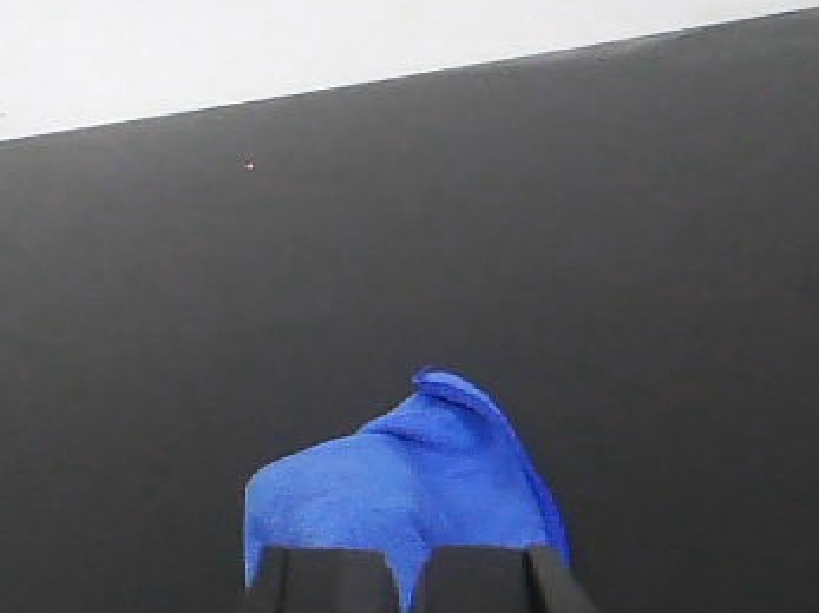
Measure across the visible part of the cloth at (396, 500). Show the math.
True span ~ 9.5 cm
Edges: (243, 551), (530, 456)
Span in the image = sqrt((530 - 243)**2 + (551 - 456)**2) = 302 px
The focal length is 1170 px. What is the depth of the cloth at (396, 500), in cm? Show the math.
Distance = focal length * true span / span in the image = 1170 * 9.5 / 302 = 36.8 cm
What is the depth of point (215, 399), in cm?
47.1
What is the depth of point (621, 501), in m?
0.38
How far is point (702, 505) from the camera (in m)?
0.37
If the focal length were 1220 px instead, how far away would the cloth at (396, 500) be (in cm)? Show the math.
Distance = focal length * true span / span in the image = 1220 * 9.5 / 302 = 38.4 cm
